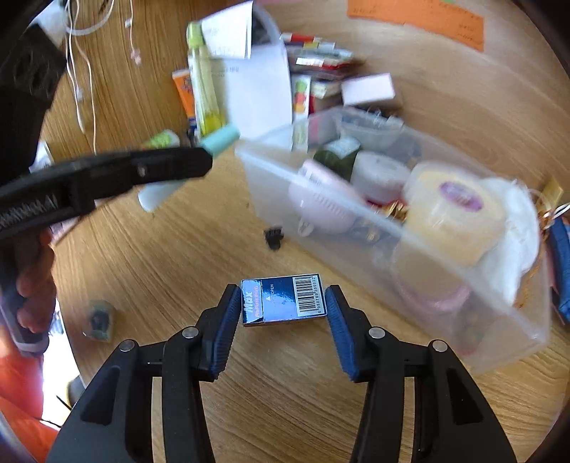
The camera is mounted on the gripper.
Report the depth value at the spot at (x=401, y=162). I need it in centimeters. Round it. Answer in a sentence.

The estimated depth of the spot at (x=401, y=162) from the camera is 22cm.

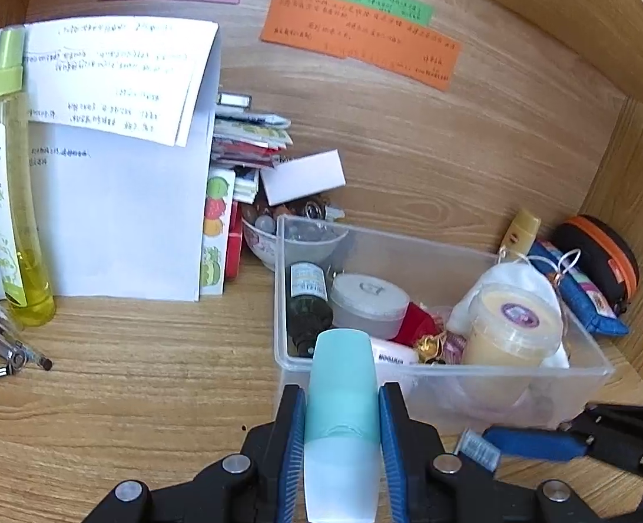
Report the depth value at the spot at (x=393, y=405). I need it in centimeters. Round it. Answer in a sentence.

The estimated depth of the spot at (x=393, y=405) from the camera is 10cm.

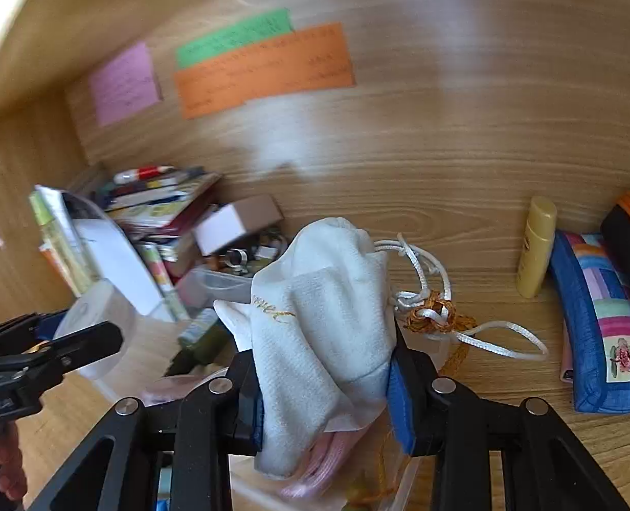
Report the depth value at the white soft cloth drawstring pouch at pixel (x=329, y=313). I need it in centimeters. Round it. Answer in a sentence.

The estimated depth of the white soft cloth drawstring pouch at pixel (x=329, y=313) from the camera is 10cm.

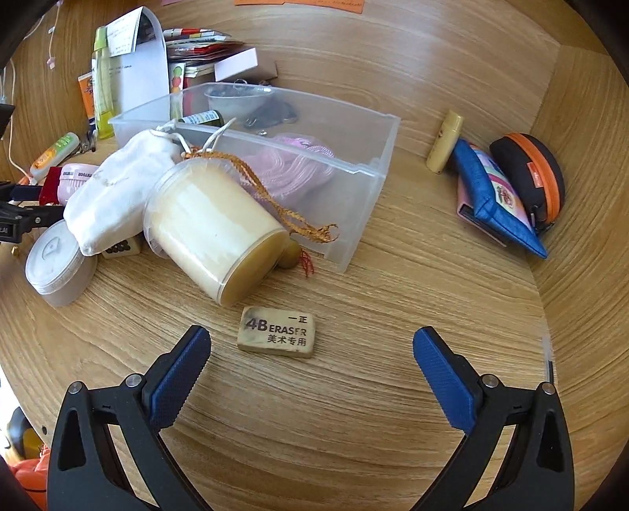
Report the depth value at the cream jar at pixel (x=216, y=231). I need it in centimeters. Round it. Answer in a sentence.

The estimated depth of the cream jar at pixel (x=216, y=231) from the camera is 10cm.

